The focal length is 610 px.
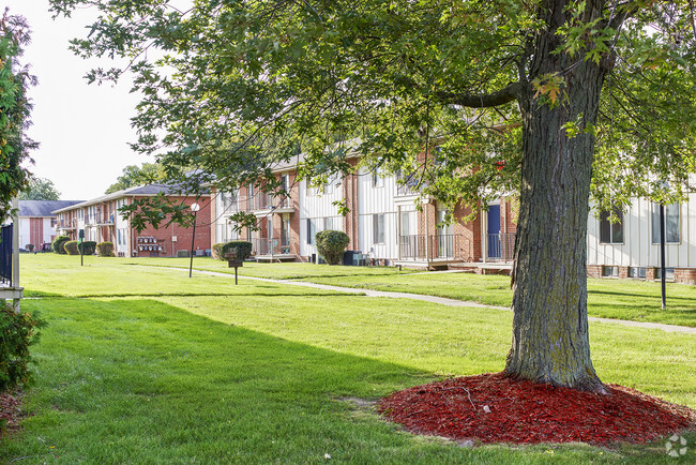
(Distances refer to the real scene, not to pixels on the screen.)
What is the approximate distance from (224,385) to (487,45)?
450 centimetres

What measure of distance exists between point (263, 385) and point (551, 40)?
185 inches

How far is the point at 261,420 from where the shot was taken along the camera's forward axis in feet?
17.9

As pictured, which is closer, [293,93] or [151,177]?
[151,177]

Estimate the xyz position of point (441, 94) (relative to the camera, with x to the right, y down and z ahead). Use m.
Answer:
(1.04, -1.52, 6.73)

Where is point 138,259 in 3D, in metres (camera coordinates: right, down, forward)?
(-15.18, 1.98, 44.06)

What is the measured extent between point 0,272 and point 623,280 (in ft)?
57.2

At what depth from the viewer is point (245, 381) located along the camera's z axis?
6992 mm

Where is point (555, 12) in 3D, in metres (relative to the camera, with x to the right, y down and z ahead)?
(1.99, -2.12, 5.85)

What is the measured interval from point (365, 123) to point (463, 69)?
2899 mm

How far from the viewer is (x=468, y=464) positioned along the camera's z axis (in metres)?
4.33

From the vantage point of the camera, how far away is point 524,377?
5941mm

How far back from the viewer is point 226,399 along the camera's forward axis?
618 centimetres

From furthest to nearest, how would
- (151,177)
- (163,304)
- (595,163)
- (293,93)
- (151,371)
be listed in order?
(163,304) → (595,163) → (151,371) → (293,93) → (151,177)

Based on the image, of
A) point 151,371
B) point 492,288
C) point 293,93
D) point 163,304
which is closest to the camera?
point 293,93

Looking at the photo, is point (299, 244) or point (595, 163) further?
point (299, 244)

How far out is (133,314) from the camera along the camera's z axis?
12.2 meters

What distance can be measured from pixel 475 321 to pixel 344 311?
9.82ft

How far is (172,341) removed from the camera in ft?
31.0

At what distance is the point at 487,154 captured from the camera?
11.1 m

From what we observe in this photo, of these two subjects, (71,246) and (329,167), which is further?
(71,246)

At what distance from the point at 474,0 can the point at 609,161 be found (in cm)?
545

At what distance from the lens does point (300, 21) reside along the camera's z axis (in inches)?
232
